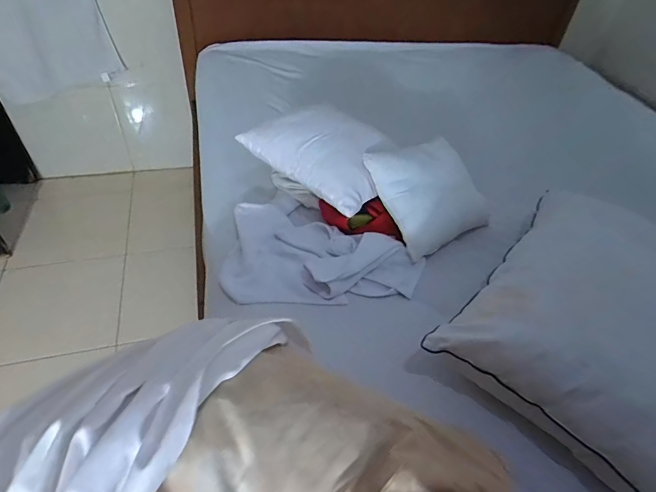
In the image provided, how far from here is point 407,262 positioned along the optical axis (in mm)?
806

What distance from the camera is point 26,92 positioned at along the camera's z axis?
158.8 cm

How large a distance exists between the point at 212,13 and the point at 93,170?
911 millimetres

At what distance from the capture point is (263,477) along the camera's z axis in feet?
1.282

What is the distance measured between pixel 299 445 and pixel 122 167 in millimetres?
1862

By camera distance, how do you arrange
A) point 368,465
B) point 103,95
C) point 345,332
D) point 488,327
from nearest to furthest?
point 368,465 → point 488,327 → point 345,332 → point 103,95

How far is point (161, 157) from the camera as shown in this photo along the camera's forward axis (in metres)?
1.909

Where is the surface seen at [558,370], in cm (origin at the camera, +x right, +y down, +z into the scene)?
(30.6, 16.5, 53.9)

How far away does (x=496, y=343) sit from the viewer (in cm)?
55.1

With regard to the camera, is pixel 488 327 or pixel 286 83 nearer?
pixel 488 327

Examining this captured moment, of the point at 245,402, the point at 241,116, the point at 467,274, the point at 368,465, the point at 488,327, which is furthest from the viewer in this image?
the point at 241,116

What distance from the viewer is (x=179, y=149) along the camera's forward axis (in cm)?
187.4

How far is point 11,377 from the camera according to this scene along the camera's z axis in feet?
3.738

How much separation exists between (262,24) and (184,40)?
1.171 ft

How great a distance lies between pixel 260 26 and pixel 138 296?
47.22 inches

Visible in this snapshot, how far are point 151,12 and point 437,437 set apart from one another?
1682mm

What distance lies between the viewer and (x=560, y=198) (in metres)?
0.881

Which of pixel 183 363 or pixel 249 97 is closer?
pixel 183 363

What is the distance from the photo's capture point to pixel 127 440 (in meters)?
0.386

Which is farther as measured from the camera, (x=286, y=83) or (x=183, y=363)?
(x=286, y=83)

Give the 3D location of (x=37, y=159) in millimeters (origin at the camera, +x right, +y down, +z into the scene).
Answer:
(-1275, -379, 1782)

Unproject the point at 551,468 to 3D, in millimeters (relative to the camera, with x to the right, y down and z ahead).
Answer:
(310, 308, 562)

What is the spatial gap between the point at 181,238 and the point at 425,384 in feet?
4.387
